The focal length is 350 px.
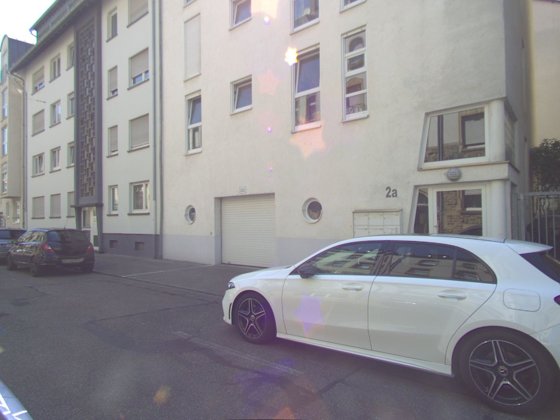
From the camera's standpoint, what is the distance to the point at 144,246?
15000mm

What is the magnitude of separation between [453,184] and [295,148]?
4152 mm

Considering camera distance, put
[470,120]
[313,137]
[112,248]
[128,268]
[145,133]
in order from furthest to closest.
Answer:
[112,248] > [145,133] > [128,268] > [470,120] > [313,137]

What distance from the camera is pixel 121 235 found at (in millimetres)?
15868

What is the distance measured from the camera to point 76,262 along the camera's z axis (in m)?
10.8

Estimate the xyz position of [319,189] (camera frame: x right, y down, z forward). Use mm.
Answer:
(1056, -533, 9348)

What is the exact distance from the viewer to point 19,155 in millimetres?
25301

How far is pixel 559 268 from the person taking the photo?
2947 millimetres

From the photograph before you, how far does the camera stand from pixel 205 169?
1226cm

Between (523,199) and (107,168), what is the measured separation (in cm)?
1662

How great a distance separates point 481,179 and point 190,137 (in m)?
9.86

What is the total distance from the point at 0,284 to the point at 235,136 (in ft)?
25.1

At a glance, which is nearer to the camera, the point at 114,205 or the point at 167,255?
the point at 167,255

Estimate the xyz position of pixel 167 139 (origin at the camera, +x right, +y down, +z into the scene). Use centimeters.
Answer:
(-452, -272, 1379)

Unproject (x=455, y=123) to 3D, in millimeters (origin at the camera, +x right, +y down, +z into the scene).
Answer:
(5164, -2495, 10478)

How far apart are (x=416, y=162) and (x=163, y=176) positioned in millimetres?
9856

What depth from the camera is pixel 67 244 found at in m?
10.6

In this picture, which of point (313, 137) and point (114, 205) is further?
point (114, 205)

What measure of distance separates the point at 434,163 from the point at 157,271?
8.66 metres

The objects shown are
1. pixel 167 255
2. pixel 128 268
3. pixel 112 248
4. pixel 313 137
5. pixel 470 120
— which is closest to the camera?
pixel 313 137

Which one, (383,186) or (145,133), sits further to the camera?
(145,133)

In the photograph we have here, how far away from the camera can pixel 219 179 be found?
1181cm

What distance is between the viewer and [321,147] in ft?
30.6
